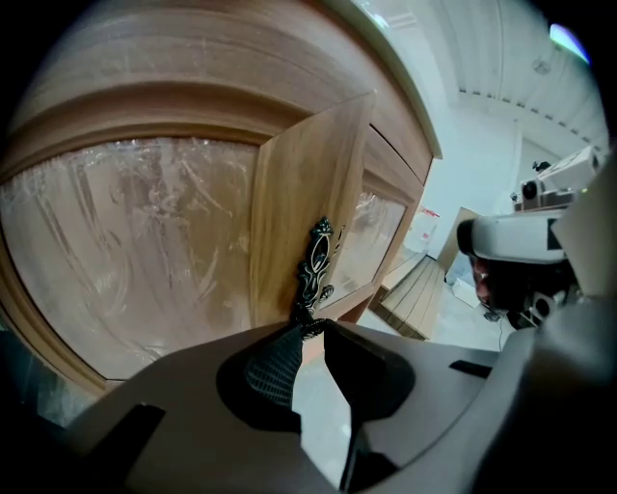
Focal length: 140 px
the point at (393, 301) z distance from camera (metres): 0.82
camera range to the point at (420, 314) (metres): 0.75
farthest of the point at (411, 251) and the point at (408, 220): point at (411, 251)
how much farther the point at (426, 224) is than the point at (411, 287) (metres): 0.45
depth of the point at (411, 259) (metres): 1.32
true distance the point at (393, 301) to the point at (411, 259) (metres): 0.74
